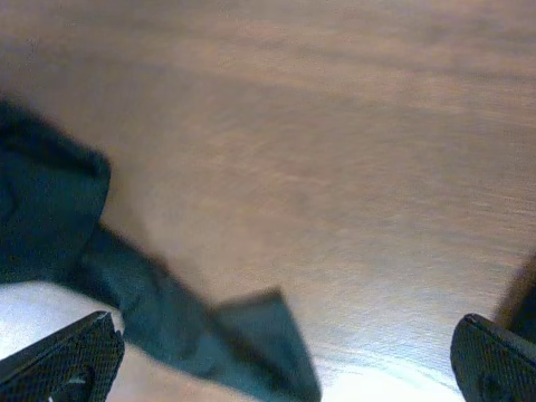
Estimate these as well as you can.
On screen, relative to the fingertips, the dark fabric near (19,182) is higher.
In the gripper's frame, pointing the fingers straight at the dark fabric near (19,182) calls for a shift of 27 cm left and 6 cm down.
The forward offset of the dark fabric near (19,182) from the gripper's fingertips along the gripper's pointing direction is 26 cm.
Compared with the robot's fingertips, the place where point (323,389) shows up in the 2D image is lower.
